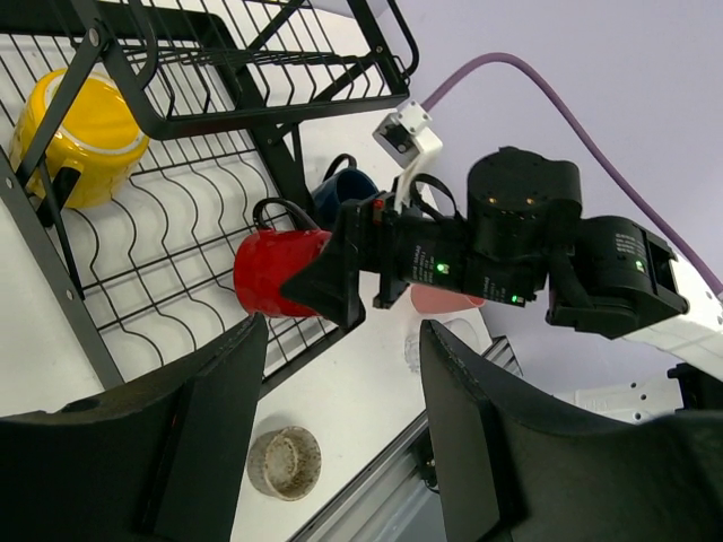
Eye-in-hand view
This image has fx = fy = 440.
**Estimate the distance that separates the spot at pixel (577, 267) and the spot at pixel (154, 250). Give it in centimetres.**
~39.0 cm

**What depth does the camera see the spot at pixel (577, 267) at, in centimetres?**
That's 31.3 cm.

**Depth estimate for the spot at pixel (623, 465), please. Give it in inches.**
I'd say 1.6 in.

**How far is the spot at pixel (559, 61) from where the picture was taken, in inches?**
Depth: 28.5 in.

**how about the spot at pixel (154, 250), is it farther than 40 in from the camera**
nope

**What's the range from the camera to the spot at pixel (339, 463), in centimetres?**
Approximately 54.4 cm.

